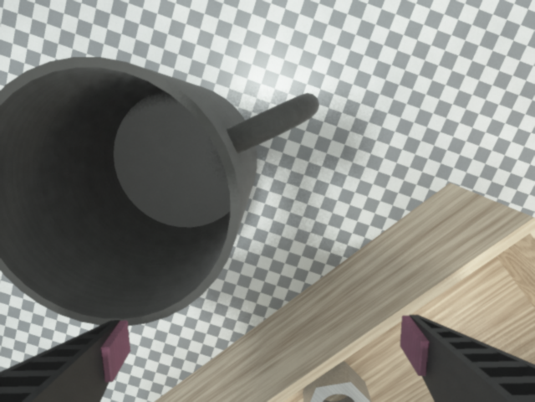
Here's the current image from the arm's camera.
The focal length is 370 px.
Operator: sideways and vertical correction to aim the gripper at the nut in cm?
Robot: right 4.7 cm / down 9.7 cm
Operator: Advance the TCP 23 cm along its approach direction: would it remain short of the nut?
Robot: no
Operator: Say whether I should move up or down, in my camera's view, to point at the mug.
Robot: up
Operator: How far should I advance the hand so its fingertips are level with the mug in cm?
Robot: 11.8 cm
Operator: What planar nudge makes the fingers point straight at the surface at (508, 180) in cm?
Robot: right 14.9 cm / up 3.1 cm
Operator: How big is the gap between the gripper tips and the surface at (491, 241) in cm?
Robot: 10.7 cm
Operator: In the picture from the camera on the wrist, what's the up/down difference between the surface at (279, 393) and the gripper's direction line in cm?
Robot: down 6.0 cm
